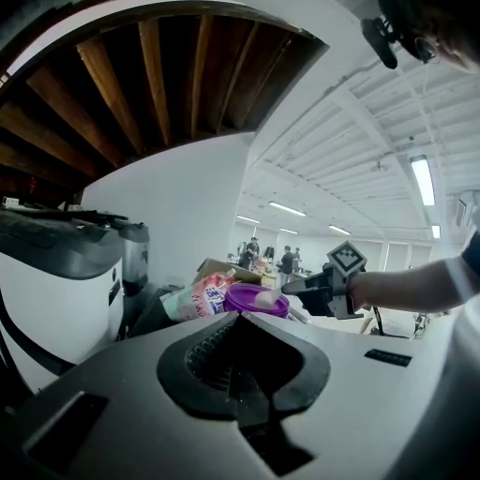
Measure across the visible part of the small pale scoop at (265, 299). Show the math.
True span ≈ 6.0 cm
Edge pixels: (254, 301), (278, 298)
Apparent span = sqrt((278 - 254)^2 + (301 - 298)^2) = 24 px
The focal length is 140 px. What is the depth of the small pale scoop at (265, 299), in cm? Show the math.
Distance from the camera = focal length * true span / apparent span = 140 * 6.0 / 24 = 35.0 cm
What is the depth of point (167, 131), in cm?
105.1
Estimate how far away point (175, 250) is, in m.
1.443
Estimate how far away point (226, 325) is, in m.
0.088
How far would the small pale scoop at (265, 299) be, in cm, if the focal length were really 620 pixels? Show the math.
Distance from the camera = focal length * true span / apparent span = 620 * 6.0 / 24 = 155.0 cm
